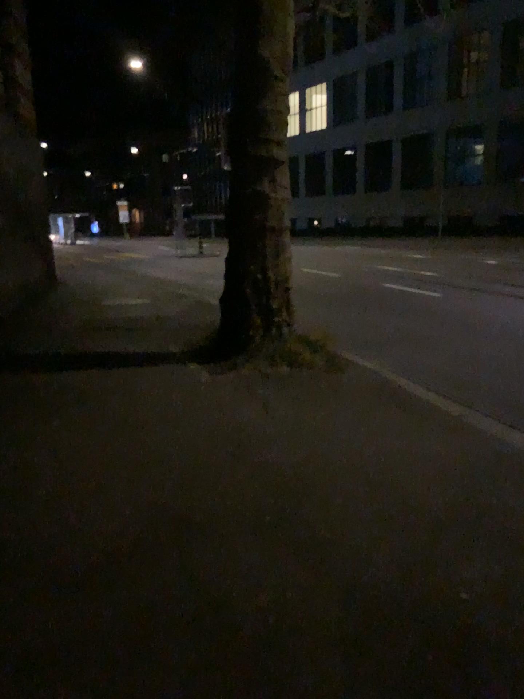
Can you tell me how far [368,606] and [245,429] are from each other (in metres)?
2.15

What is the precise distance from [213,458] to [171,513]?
2.49 feet

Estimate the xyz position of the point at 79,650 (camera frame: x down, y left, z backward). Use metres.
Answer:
(1.10, 0.65, -2.10)

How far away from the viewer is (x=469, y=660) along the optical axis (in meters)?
2.07

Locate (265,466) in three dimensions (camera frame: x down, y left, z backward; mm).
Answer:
(798, -25, -3732)

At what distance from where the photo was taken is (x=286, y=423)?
4535 millimetres

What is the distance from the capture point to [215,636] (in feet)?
7.12

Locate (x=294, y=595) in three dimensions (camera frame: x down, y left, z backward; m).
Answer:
(1.05, -0.14, -2.42)

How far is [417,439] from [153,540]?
7.22 ft

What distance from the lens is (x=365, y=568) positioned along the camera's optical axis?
263 cm

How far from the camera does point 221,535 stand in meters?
2.90

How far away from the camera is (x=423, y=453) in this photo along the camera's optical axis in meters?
4.00

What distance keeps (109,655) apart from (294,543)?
1047mm

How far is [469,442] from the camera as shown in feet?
13.9

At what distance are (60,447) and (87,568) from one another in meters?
1.54

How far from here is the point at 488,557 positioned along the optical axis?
273 centimetres

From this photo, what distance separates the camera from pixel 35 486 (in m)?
3.42
